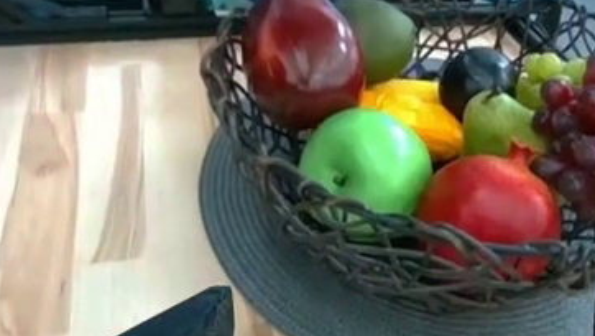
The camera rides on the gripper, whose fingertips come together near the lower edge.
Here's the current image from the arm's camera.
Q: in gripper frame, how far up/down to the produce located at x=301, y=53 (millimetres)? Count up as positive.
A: 38
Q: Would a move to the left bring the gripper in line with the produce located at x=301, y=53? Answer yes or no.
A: yes
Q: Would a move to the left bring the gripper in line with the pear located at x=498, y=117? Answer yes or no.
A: no
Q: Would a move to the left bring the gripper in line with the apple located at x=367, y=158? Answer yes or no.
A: yes
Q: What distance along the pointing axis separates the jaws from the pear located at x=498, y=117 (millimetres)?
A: 222
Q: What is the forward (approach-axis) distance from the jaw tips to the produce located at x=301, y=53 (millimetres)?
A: 235
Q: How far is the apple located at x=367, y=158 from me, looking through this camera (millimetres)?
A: 300
